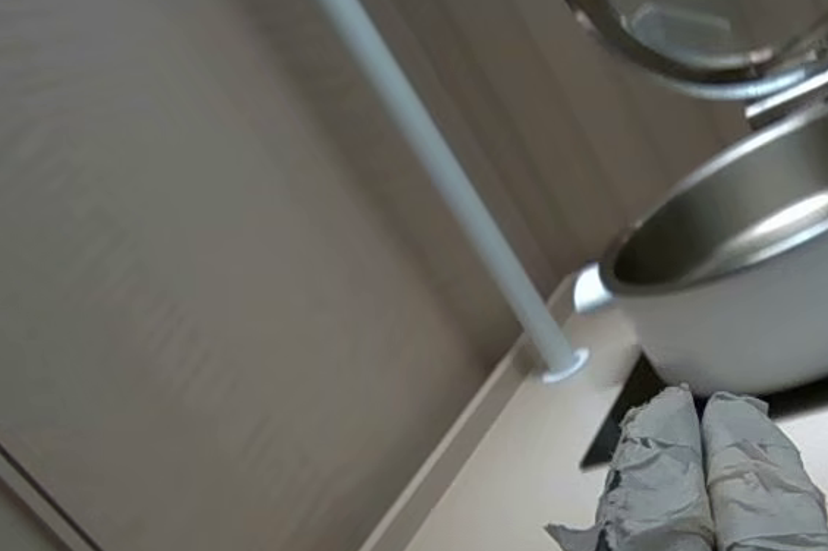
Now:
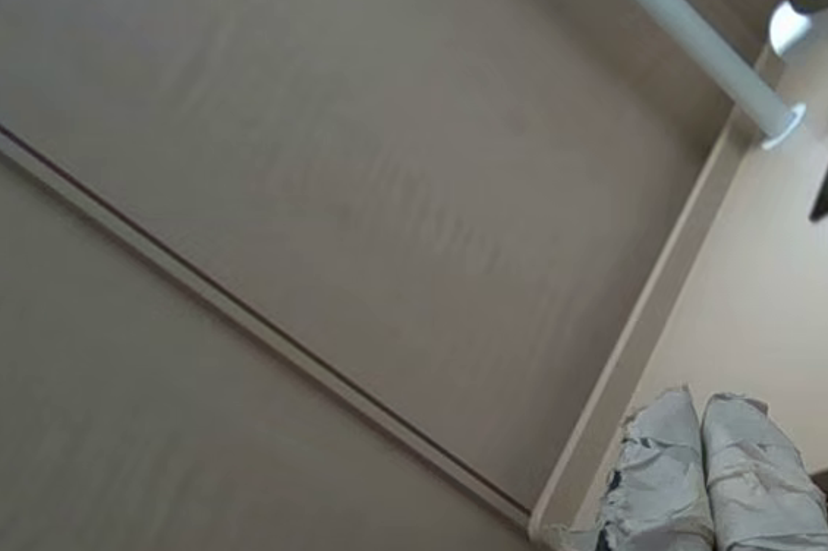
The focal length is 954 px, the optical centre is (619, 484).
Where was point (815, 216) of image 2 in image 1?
[585, 464]
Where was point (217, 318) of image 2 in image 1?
out of view
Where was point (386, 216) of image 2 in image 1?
[160, 361]
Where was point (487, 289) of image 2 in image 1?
[249, 456]
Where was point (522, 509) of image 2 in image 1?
out of view
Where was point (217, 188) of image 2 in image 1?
out of view
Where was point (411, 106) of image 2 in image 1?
[214, 259]
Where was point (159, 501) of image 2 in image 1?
out of view
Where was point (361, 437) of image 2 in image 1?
out of view
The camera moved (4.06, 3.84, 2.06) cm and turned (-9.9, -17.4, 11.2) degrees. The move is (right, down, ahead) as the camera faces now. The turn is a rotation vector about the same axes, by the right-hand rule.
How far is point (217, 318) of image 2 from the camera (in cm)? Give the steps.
Match in image 1: out of view, so can't triangulate
Depth: about 68.2 cm
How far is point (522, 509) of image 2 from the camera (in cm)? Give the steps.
Match in image 1: out of view, so can't triangulate
Depth: about 79.1 cm
